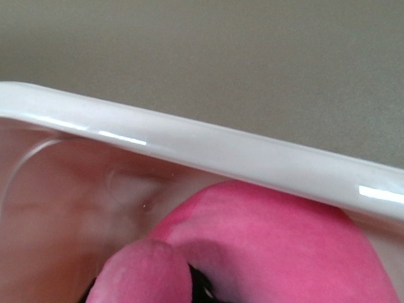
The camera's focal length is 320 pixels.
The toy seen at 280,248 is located 6.7 centimetres from the end effector's fingertips.
